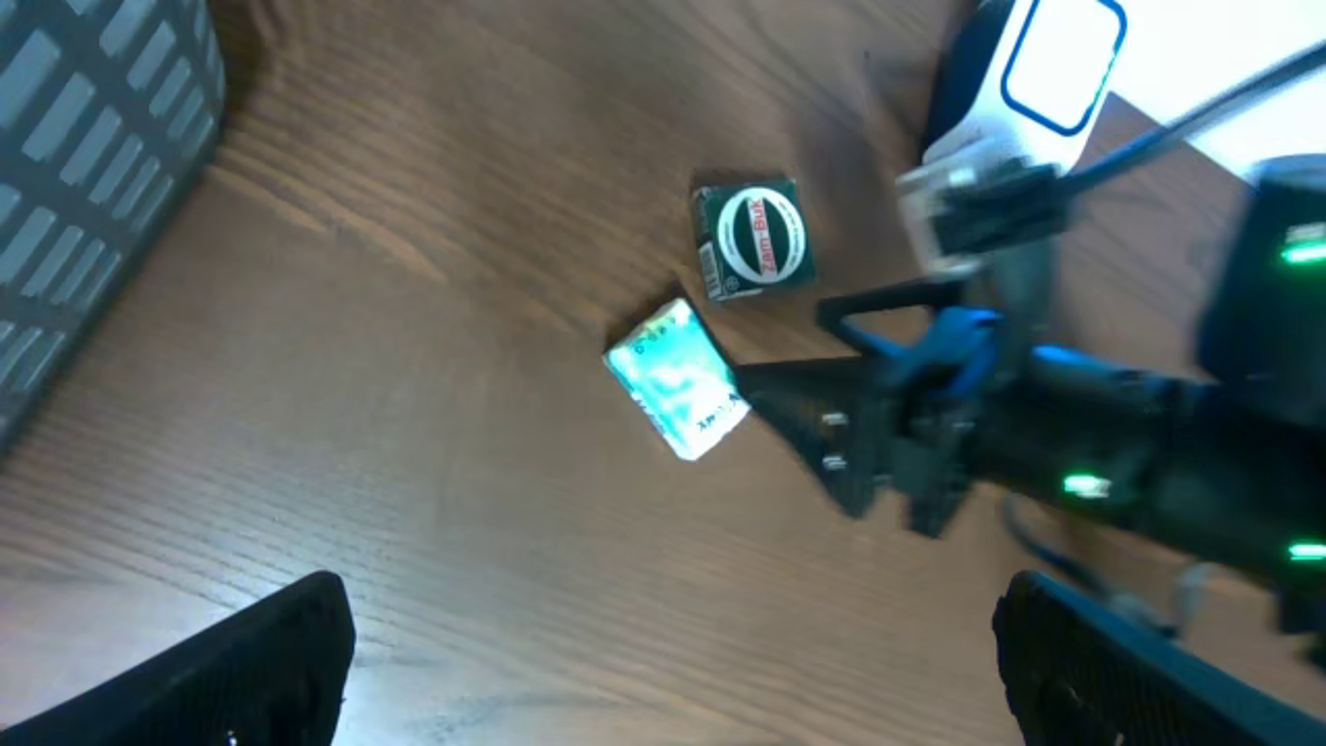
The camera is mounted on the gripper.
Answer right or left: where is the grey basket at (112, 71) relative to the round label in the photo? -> left
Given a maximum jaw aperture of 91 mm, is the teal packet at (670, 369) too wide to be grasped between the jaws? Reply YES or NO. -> NO
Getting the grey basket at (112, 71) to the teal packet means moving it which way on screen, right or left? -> right
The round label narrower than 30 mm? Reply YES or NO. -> NO
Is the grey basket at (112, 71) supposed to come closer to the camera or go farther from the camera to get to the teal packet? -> farther
